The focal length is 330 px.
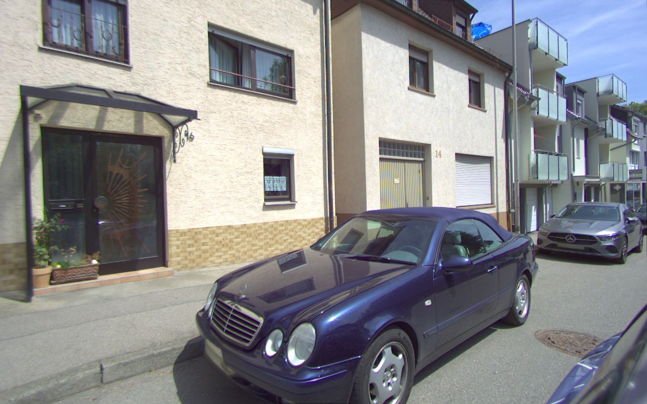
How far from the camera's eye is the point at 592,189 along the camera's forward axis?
2416 centimetres

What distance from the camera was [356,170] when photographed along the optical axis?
29.2 feet

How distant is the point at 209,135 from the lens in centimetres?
600

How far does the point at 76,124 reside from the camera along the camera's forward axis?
4707 mm

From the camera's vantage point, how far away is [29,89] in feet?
11.8

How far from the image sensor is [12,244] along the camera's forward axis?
4258mm

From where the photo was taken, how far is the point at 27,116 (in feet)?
12.8

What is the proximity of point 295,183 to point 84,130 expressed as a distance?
3803 mm

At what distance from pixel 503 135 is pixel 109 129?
13.9 meters

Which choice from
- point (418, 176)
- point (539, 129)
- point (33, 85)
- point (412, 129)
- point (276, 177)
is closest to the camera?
point (33, 85)

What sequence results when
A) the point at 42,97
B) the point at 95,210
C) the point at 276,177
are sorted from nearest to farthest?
1. the point at 42,97
2. the point at 95,210
3. the point at 276,177

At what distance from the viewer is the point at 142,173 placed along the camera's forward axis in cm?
535

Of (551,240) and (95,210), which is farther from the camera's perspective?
(551,240)

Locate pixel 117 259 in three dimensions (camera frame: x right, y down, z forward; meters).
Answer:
(-3.79, 1.11, 6.27)

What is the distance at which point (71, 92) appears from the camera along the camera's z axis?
4491 mm

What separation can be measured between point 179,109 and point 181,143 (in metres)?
0.56

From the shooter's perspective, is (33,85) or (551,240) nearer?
(33,85)

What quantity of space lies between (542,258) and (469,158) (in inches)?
188

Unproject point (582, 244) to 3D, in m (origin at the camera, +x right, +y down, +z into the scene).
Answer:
(6.32, 1.07, 8.03)

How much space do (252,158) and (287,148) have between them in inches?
33.2

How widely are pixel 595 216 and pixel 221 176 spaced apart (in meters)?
9.49

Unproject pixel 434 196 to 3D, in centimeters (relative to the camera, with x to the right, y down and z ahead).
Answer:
(367, -7, 1064)
